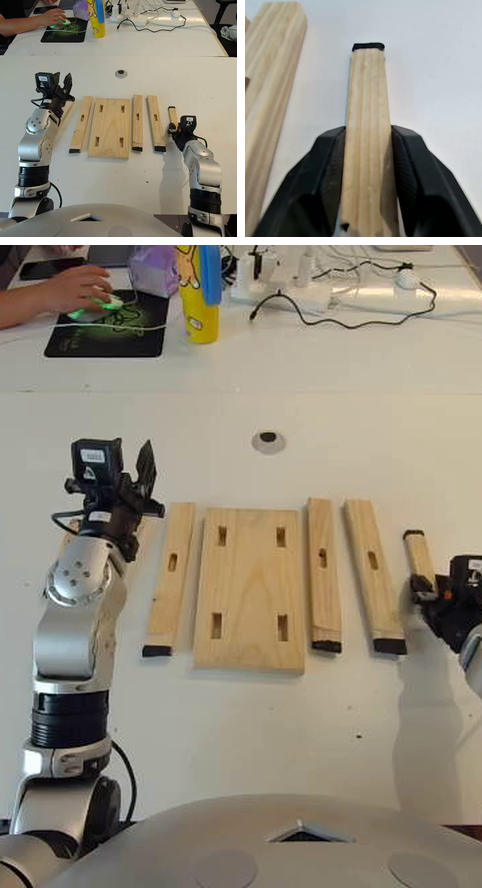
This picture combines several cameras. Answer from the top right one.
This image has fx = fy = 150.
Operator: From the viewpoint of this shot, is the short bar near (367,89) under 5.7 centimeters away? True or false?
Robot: False.
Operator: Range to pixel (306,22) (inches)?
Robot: About 6.4 inches.
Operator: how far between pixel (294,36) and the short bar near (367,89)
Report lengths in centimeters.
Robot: About 8.8 centimeters.
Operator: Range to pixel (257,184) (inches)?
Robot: About 3.2 inches.
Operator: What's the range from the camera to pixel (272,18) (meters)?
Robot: About 0.142 meters.
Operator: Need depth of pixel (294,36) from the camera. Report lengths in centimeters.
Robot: About 13.9 centimeters.
